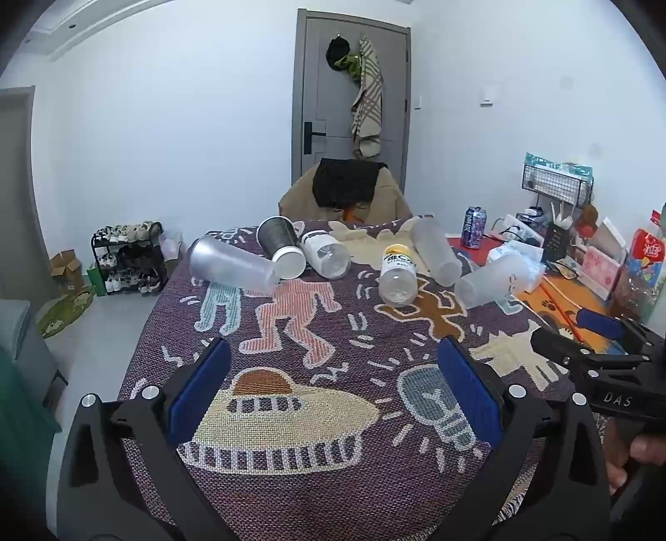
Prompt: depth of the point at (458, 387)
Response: Its depth is about 88 millimeters.

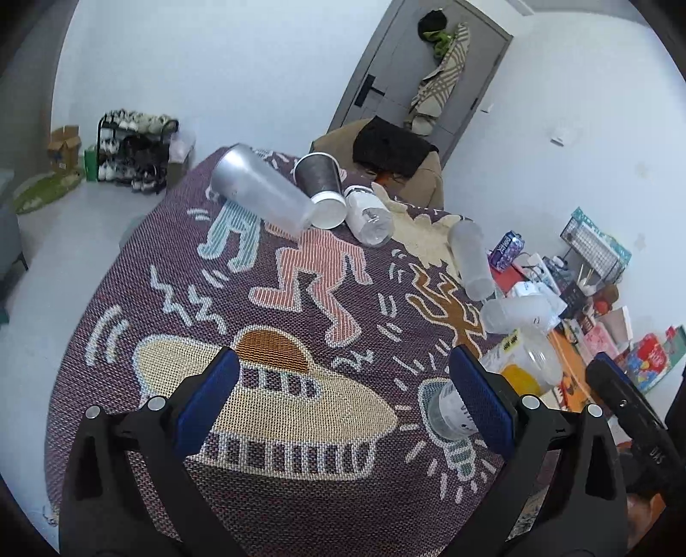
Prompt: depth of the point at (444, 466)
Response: Its depth is about 194 millimeters.

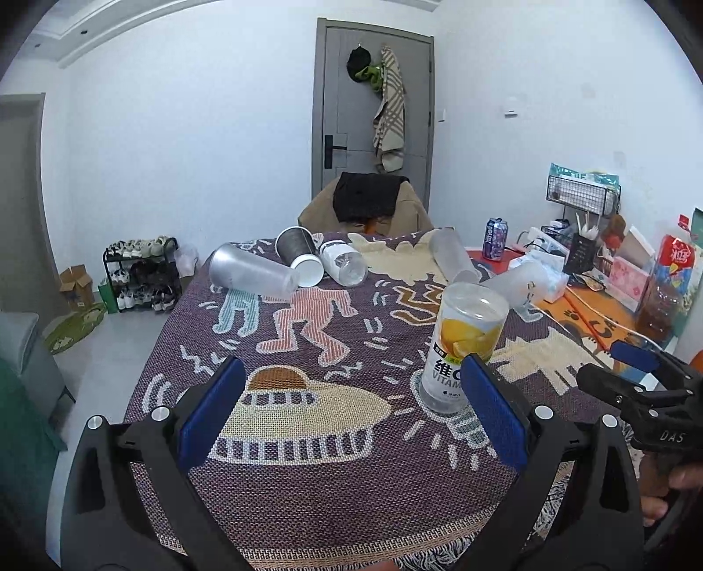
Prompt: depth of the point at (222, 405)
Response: Its depth is about 84 millimeters.

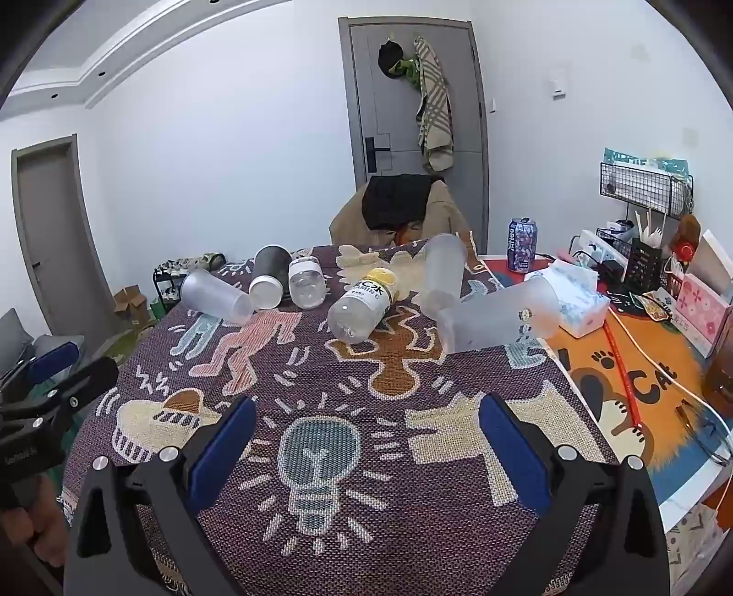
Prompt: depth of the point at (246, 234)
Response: Its depth is about 1852 millimeters.

